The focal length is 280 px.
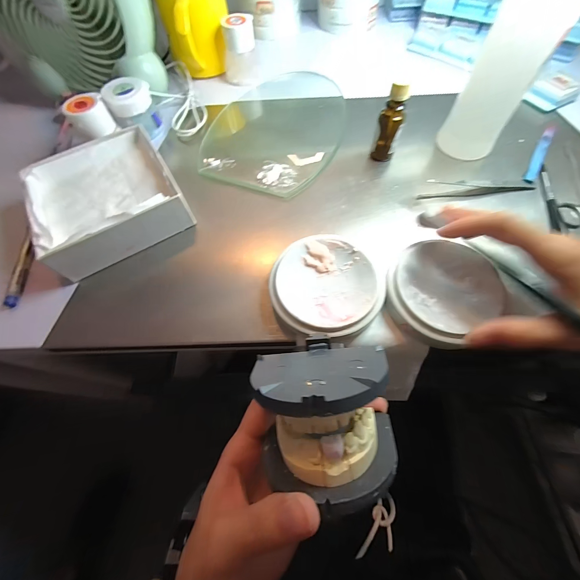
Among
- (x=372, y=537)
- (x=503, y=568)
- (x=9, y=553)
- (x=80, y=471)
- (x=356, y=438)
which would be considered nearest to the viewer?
(x=356, y=438)

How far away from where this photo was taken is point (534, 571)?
1.219 ft

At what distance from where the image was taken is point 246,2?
1.350ft

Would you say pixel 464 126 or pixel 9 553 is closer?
pixel 464 126

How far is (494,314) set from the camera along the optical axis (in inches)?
8.09

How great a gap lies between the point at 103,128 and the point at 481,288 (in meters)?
0.40

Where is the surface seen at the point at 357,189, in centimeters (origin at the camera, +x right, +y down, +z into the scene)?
(7.2, -10.8, 29.5)

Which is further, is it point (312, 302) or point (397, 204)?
point (397, 204)

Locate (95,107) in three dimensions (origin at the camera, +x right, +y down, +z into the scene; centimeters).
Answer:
(-20.0, -18.7, 28.3)

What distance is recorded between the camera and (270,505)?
118 millimetres

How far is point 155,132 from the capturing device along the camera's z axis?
34.5cm

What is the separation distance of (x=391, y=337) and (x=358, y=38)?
1.613 ft

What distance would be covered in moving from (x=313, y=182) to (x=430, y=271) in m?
0.15

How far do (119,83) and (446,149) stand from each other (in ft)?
1.23

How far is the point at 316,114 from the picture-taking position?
35.1 cm

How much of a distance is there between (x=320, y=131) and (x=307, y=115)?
35 millimetres

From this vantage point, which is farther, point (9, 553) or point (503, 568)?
point (9, 553)

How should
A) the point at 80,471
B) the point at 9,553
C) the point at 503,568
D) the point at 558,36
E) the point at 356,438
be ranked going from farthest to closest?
the point at 80,471 → the point at 9,553 → the point at 503,568 → the point at 558,36 → the point at 356,438

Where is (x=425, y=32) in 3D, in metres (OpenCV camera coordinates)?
(0.205, -0.390, 0.417)

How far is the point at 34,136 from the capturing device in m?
0.39

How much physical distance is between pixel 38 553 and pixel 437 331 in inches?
40.29

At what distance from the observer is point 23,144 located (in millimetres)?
363

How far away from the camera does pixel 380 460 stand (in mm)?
133
